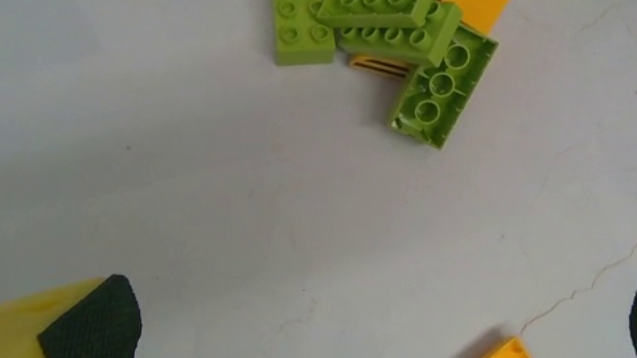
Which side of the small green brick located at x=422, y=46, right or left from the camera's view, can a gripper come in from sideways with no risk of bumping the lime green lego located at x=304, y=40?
Right

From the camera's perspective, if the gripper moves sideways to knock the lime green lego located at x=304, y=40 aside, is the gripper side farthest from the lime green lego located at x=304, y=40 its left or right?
Right

